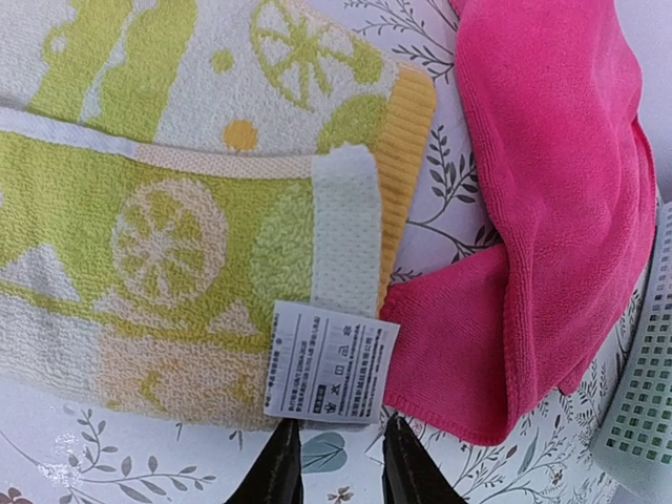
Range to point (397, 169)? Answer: Looks like 13.2 centimeters.
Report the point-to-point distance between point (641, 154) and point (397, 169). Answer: That's roughly 25.2 centimeters.
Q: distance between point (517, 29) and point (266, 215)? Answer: Roughly 13.5 centimeters.
